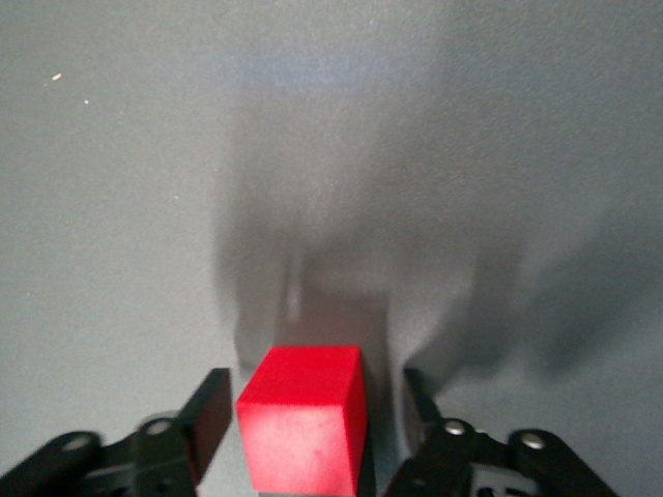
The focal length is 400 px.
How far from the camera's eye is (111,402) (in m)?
0.174

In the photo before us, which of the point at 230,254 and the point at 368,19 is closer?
the point at 368,19

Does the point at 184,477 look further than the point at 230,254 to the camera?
No

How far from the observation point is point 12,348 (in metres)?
0.174

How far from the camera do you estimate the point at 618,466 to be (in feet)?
0.460

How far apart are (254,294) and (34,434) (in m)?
0.142

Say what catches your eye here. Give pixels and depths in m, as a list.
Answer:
- red cube [304, 429]: 0.118 m

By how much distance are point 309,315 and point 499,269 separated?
0.216 feet

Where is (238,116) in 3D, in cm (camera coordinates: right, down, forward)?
(-3.0, -4.2, 12.6)

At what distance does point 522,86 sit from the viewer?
4.29 inches

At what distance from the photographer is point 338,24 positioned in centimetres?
11.2

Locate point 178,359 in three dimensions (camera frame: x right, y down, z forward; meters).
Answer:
(-0.062, 0.044, 0.160)

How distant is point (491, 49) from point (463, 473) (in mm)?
108

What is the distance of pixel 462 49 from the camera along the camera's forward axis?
0.109 meters

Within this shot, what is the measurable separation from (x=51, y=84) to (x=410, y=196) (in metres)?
0.125

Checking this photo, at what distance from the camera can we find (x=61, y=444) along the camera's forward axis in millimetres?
102

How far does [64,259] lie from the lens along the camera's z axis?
15.4cm

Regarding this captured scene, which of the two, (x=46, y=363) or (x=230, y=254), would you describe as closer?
(x=230, y=254)
